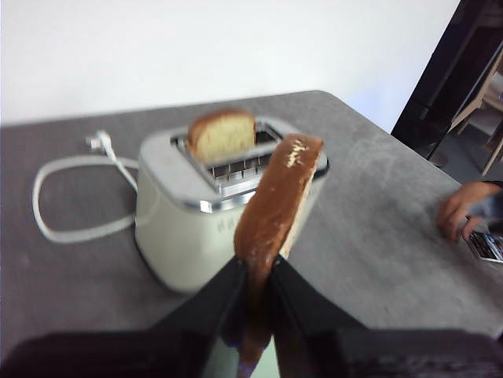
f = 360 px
i need the depth for the bread @ column 221, row 134
Measure in centimetres. Answer: Close to 46.4 centimeters.
the bread @ column 221, row 134, width
Measure in centimetres. Answer: Something like 6.1 centimeters.
